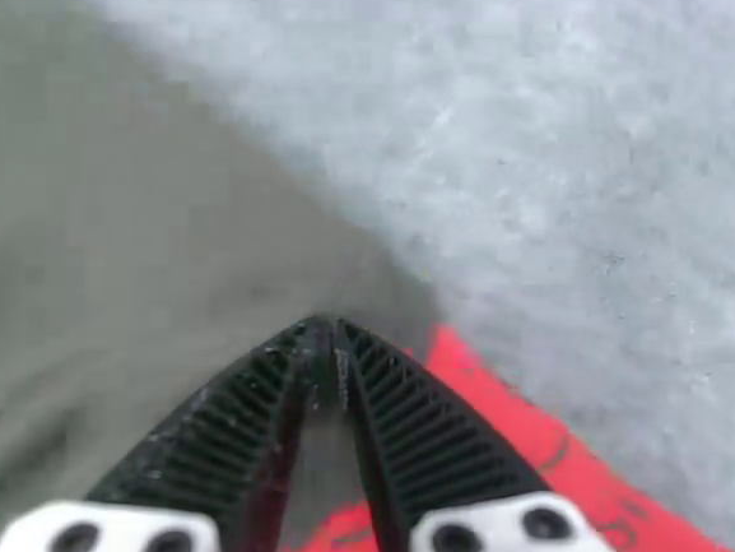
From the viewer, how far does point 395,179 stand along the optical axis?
15.3 cm

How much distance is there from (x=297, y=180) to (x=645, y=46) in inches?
4.24

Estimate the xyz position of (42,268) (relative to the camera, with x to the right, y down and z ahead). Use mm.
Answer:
(-75, -2, 134)

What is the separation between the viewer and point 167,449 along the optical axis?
91 millimetres

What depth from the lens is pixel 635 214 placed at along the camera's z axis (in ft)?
0.57

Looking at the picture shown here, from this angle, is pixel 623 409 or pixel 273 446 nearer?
pixel 273 446

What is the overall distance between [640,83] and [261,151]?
0.362 ft

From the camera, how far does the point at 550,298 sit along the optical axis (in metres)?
0.17

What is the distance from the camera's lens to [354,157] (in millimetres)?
150

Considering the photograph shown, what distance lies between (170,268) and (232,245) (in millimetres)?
16

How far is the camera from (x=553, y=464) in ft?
0.50

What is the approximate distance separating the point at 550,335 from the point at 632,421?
1.64 inches

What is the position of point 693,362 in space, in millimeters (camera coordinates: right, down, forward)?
(104, 27, 186)

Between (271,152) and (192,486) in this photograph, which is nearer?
(192,486)

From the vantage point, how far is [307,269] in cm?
14.7

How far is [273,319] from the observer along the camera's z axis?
14.5 centimetres

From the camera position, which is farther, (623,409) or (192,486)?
(623,409)
